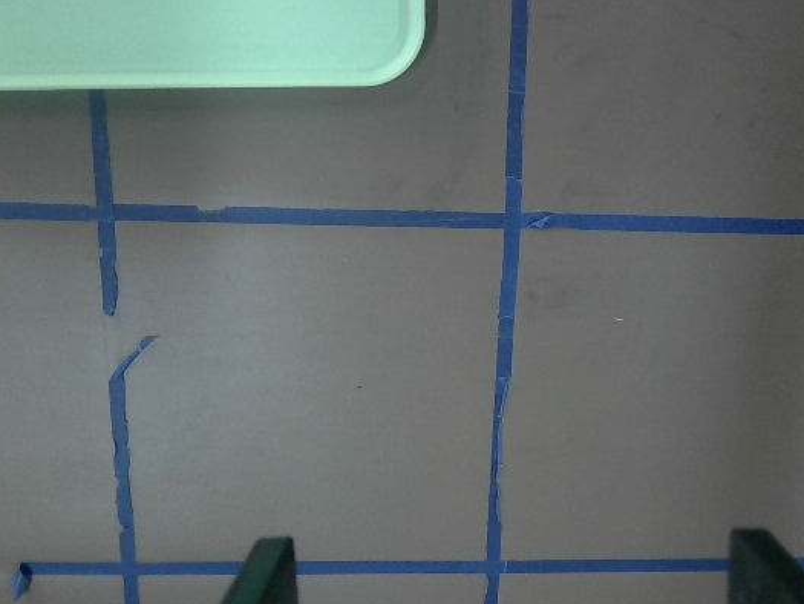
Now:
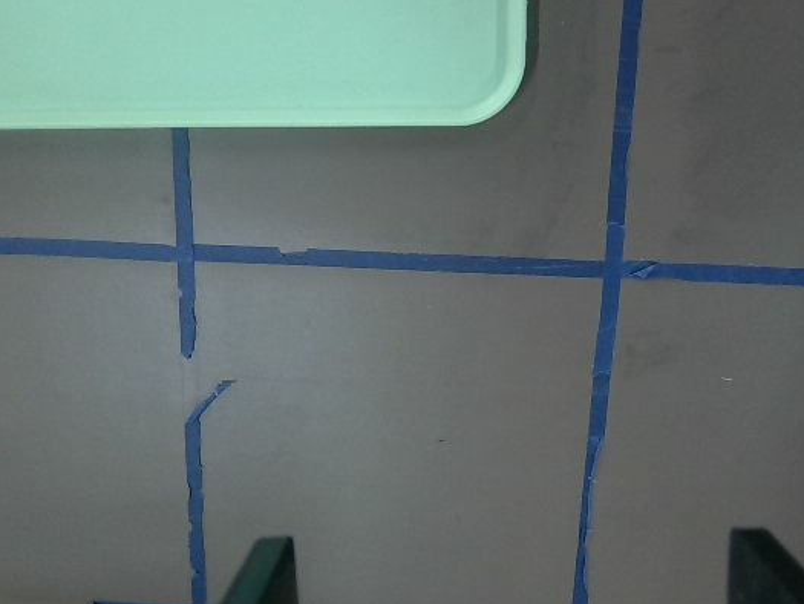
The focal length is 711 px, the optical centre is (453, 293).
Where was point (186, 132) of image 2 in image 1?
[102, 94]
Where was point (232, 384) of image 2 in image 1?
[154, 339]
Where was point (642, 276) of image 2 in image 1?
[539, 226]
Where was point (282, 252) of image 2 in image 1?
[201, 210]
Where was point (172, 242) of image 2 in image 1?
[92, 203]
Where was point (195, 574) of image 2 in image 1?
[123, 529]
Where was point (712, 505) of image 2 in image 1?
[610, 436]
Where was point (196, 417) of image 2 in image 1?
[120, 374]
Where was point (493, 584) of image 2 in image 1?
[413, 522]
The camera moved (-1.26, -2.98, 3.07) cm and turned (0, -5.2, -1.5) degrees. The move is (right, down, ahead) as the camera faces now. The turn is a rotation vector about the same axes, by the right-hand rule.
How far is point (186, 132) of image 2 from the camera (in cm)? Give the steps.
Match in image 1: (102, 94)
Lens distortion: small
Corrected for the turn = (102, 94) rotated by (0, 5.2, 1.5) degrees = (184, 94)
Parallax in y = 94 - 132 = -38 px
Pixels from centre = 94 - 293 = -199 px
Depth = (focal length * move down - pixels from centre * move ahead) / parallax = (711 * (-2.98) - (-199) * 3.07) / (-38) = (-2118.78 - (-610.93)) / (-38) = -1507.85 / (-38) = 39.7 cm
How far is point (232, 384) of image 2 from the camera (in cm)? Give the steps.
Match in image 1: (154, 339)
Lens distortion: small
Corrected for the turn = (154, 339) rotated by (0, 5.2, 1.5) degrees = (226, 331)
Parallax in y = 331 - 384 = -53 px
Pixels from centre = 331 - 293 = 38 px
Depth = (focal length * move down - pixels from centre * move ahead) / parallax = (711 * (-2.98) - 38 * 3.07) / (-53) = (-2118.78 - 116.66) / (-53) = -2235.44 / (-53) = 42.2 cm
